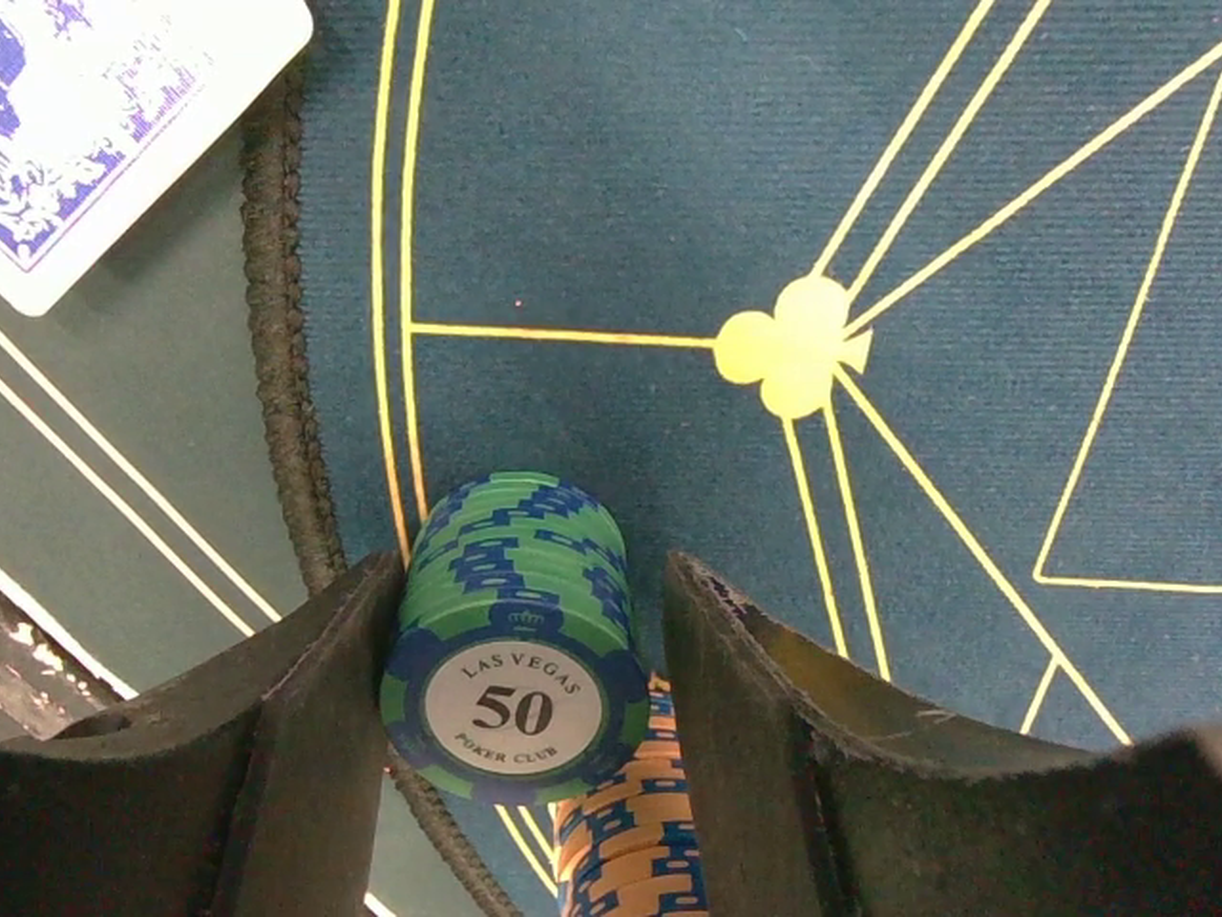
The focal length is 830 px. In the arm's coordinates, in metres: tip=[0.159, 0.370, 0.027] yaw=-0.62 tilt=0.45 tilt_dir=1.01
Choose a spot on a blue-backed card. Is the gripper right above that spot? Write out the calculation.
Blue-backed card: pixel (20, 115)
Spot straight below the gripper: (528, 616)
Gap right in the picture ≈ -0.069 m
Gap up in the picture ≈ 0.082 m
Picture right, in the arm's axes = (cos(yaw), sin(yaw)) = (cos(-0.62), sin(-0.62)) = (0.814, -0.581)
Picture up, in the arm's axes = (-sin(yaw), cos(yaw)) = (0.581, 0.814)
Move = gap right × picture right + gap up × picture up = -0.069 × (0.814, -0.581) + 0.082 × (0.581, 0.814) = (-0.009, 0.107) m
Goal = tip + move = (0.159, 0.370) + (-0.009, 0.107) = (0.150, 0.477) m
Distance to move = √((-0.009)² + 0.107²) = 0.107 m
Lined up (within 0.02 m)? 0.107 ≥ 0.02, so no
